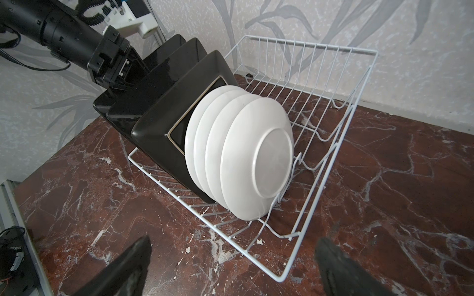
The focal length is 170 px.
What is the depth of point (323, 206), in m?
0.33
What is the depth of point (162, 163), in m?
0.26
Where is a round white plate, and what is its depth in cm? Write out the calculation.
Position in the image: (257, 150)
Opposite edges: (242, 219), (271, 98)
Size in the image = sqrt((271 - 242)^2 + (219 - 98)^2) = 124 px
Real size ≈ 19.0 cm
Distance = focal length * real size / size in the image = 170 * 19.0 / 124 = 26.0 cm
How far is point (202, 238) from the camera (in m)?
0.34
